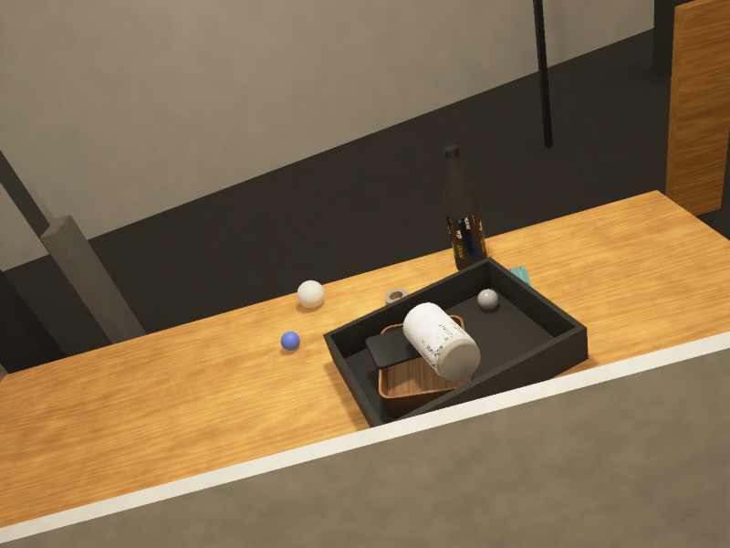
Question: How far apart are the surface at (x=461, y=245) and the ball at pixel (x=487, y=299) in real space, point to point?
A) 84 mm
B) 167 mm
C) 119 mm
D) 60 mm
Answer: B

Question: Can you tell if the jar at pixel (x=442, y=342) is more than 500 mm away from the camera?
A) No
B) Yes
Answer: B

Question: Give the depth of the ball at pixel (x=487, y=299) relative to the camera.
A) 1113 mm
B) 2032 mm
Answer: A

